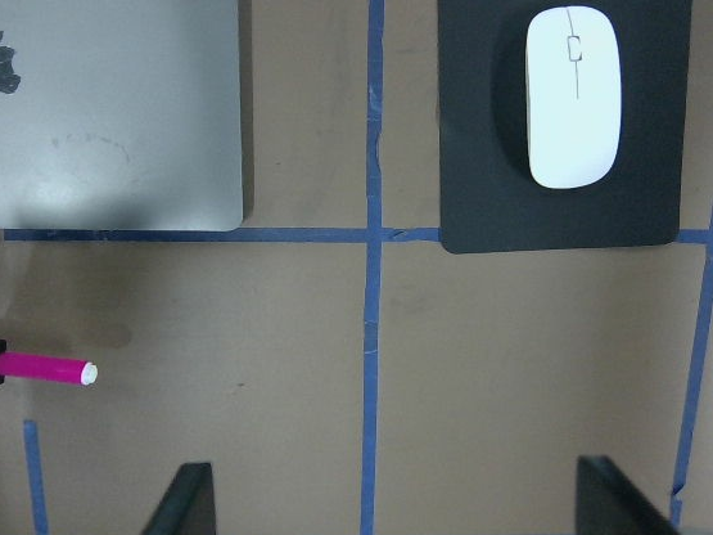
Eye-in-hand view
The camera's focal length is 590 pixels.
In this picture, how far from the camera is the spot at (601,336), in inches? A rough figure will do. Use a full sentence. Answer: The z-distance from the camera to the spot at (601,336) is 17 in.
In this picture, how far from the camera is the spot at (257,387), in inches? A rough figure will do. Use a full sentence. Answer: The z-distance from the camera to the spot at (257,387) is 17 in.
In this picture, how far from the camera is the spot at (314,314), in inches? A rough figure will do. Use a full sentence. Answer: The z-distance from the camera to the spot at (314,314) is 17 in.
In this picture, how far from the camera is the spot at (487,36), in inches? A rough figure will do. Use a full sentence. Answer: The z-distance from the camera to the spot at (487,36) is 15 in.
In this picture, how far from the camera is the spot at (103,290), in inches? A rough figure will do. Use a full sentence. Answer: The z-distance from the camera to the spot at (103,290) is 16 in.
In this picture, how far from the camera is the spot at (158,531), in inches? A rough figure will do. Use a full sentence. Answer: The z-distance from the camera to the spot at (158,531) is 5 in.
